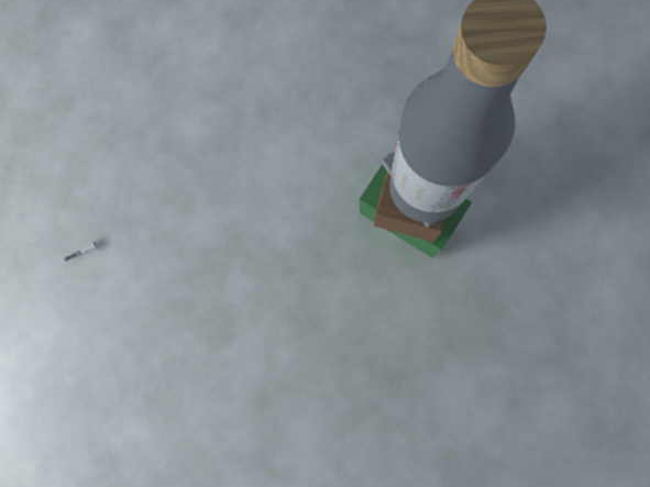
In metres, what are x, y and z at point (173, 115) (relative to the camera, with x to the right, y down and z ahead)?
(-0.173, -0.145, 0.589)

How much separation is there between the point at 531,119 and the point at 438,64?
117 millimetres

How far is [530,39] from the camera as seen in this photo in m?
0.19

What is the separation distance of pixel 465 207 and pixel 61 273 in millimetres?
438

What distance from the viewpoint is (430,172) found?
282 mm

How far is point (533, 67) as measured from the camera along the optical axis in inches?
22.23

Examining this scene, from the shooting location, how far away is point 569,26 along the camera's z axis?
56.8cm

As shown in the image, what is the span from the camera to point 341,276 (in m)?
0.55

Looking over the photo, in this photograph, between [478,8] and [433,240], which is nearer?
[478,8]

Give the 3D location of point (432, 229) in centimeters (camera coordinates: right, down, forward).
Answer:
(8.8, -1.2, 42.5)

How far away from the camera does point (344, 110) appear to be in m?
0.57

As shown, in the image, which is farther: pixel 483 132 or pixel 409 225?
pixel 409 225

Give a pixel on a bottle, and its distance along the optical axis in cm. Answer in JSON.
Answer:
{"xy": [465, 107], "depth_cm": 22.6}

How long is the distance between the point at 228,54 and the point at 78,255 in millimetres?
282

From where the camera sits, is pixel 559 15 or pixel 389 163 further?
pixel 559 15

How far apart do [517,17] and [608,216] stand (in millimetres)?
417

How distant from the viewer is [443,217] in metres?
0.40

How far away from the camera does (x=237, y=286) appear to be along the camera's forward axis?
55.6cm
